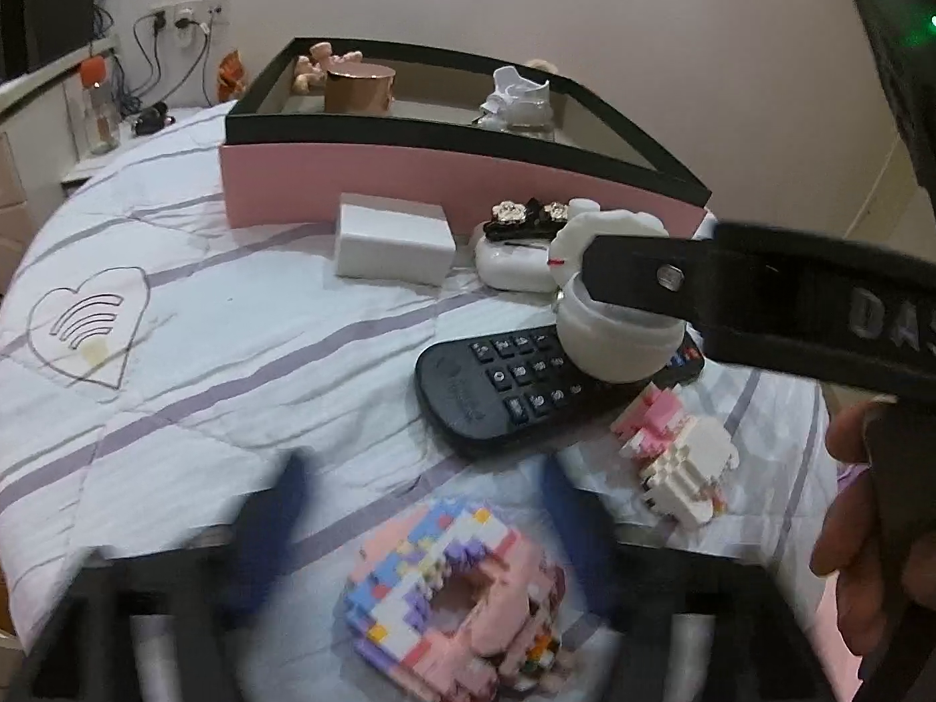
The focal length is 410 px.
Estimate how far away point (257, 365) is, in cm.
13.4
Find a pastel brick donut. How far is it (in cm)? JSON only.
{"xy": [456, 604], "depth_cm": 9.3}
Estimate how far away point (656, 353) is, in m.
0.12
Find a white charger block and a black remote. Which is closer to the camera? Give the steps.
White charger block: pixel (396, 246), depth ≈ 16.4 cm
Black remote: pixel (496, 390), depth ≈ 13.5 cm
Depths: 13.5 < 16.4
Closer to the camera: black remote
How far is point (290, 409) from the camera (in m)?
0.13
